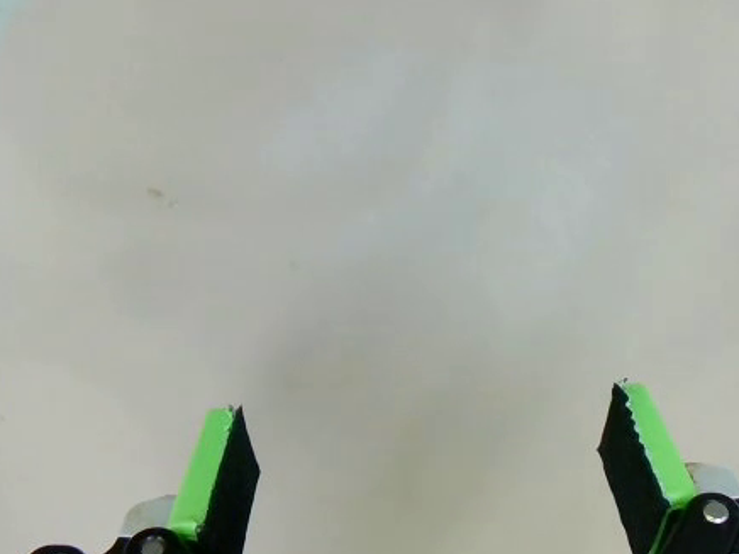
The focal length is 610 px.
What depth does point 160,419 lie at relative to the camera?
0.360m

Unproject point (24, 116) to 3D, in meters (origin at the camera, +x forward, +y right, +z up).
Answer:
(0.354, -0.229, 0.105)

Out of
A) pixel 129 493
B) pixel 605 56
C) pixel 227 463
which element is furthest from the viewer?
pixel 129 493

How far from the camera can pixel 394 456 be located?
355mm

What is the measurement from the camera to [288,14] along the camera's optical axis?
0.343m

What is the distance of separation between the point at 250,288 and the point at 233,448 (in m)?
0.233

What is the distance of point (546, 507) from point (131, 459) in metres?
0.263

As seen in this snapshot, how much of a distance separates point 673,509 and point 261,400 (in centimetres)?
28.8

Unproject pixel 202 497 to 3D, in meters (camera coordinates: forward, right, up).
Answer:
(0.107, -0.031, -0.041)

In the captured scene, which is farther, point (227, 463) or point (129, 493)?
point (129, 493)

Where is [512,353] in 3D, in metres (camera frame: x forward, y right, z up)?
(0.348, 0.083, -0.044)

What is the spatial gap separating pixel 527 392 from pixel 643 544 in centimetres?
24.8

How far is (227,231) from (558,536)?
277 mm

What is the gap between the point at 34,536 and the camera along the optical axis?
37.1 cm

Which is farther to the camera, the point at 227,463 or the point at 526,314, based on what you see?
the point at 526,314

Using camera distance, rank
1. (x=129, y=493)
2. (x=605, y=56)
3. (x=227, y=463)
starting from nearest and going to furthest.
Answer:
(x=227, y=463) → (x=605, y=56) → (x=129, y=493)

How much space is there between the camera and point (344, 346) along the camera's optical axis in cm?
35.2

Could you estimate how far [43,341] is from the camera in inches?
14.24

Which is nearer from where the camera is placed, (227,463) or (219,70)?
(227,463)

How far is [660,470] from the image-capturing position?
103 mm

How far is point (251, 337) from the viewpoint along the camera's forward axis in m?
0.355

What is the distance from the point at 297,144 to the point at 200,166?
59 millimetres

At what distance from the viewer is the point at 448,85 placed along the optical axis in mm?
341
